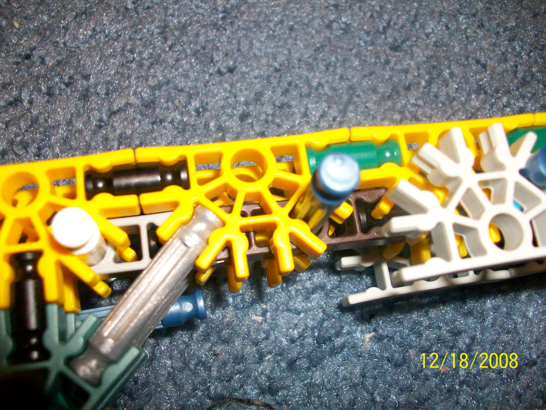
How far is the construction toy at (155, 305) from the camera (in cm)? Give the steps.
Endpoints: (214, 214), (83, 380)
True size ≈ 3.5 cm
Apparent size = √((214 − 83)² + (380 − 214)²) = 211 px
Focal length ≈ 540 px
Distance = focal length × true size / apparent size = 540 × 3.5 / 211 = 9.0 cm
